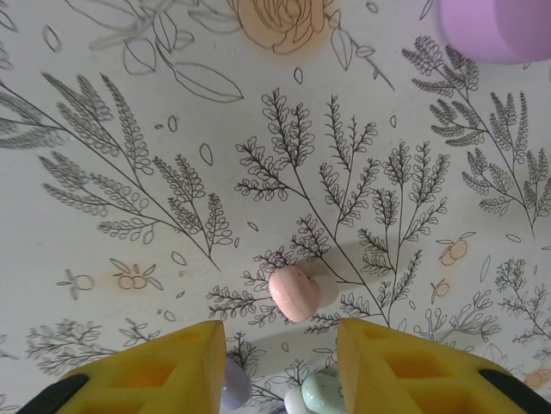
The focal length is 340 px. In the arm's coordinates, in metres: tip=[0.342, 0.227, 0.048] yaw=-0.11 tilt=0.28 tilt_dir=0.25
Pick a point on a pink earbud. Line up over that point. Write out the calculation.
Pink earbud: pixel (299, 295)
Spot straight below the gripper: (256, 274)
Gap right in the picture ≈ 0.012 m
Gap up in the picture ≈ -0.004 m
Picture right, in the arm's axes = (cos(yaw), sin(yaw)) = (cos(-0.11), sin(-0.11)) = (0.994, -0.110)
Picture up, in the arm's axes = (-sin(yaw), cos(yaw)) = (0.110, 0.994)
Move = gap right × picture right + gap up × picture up = 0.012 × (0.994, -0.110) + (-0.004) × (0.110, 0.994) = (0.011, -0.005) m
New position = tip + move = (0.342, 0.227) + (0.011, -0.005) = (0.353, 0.222) m
Distance to move = √(0.011² + (-0.005)²) = 0.012 m
Lined up already (within 0.02 m)? 0.012 < 0.02, so yes
